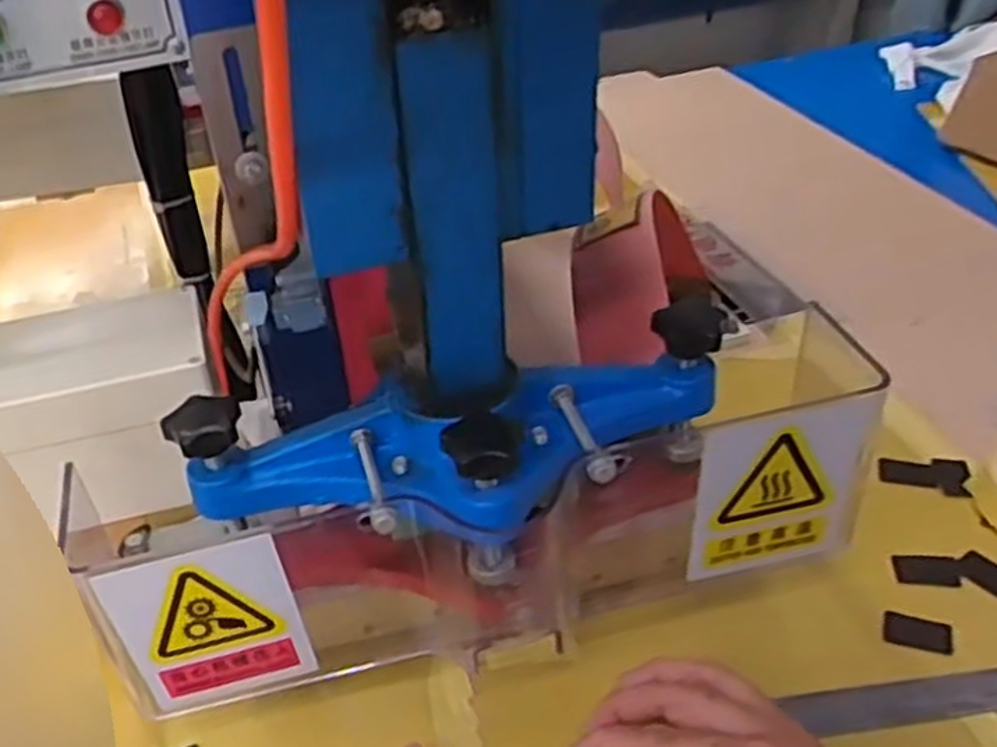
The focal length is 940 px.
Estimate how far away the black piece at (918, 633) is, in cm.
53.5
